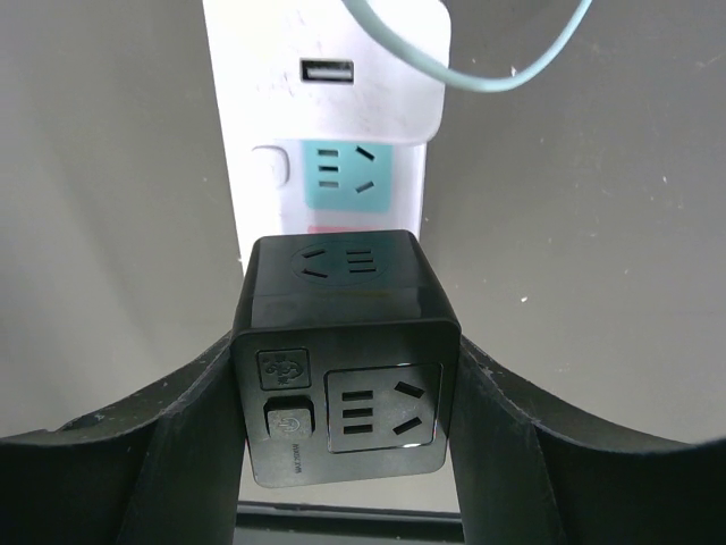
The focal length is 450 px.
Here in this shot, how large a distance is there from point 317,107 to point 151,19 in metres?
0.085

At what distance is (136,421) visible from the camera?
7.5 cm

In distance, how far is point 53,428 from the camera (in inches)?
13.61

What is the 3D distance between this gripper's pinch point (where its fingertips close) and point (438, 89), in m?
0.090

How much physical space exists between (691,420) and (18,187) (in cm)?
39.4

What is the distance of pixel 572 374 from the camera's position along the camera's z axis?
24.8 cm

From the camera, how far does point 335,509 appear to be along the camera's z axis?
1.171 feet

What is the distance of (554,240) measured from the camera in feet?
0.680

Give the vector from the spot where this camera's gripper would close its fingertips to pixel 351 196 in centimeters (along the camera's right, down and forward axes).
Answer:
(-0.1, -5.2, 2.8)

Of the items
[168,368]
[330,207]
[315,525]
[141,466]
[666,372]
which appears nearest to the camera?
[141,466]

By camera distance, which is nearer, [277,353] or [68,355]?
[277,353]

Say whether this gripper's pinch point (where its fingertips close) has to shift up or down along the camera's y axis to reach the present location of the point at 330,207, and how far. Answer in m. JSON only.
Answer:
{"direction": "up", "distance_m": 0.048}

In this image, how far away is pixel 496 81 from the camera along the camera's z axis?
175mm

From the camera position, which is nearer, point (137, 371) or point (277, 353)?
point (277, 353)

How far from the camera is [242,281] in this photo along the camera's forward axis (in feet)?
0.799

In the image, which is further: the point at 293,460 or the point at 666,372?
the point at 666,372

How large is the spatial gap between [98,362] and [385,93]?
0.263m

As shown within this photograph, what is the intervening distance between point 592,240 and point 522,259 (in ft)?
0.106

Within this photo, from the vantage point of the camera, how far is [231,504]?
0.375 ft

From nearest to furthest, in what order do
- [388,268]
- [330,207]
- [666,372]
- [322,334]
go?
[322,334], [388,268], [330,207], [666,372]

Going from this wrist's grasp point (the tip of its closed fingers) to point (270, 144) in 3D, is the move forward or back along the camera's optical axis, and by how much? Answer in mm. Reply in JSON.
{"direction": "forward", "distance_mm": 21}

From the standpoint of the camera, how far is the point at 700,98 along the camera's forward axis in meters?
0.169

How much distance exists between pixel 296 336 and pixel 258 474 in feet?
0.161

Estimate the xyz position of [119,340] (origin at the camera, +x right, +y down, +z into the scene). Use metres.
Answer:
(-0.155, 0.041, 0.281)

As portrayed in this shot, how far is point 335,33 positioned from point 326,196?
59 millimetres

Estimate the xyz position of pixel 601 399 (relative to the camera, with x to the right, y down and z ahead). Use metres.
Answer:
(0.138, 0.071, 0.255)

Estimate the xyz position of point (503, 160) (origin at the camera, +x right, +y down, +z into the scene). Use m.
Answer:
(0.060, -0.050, 0.191)
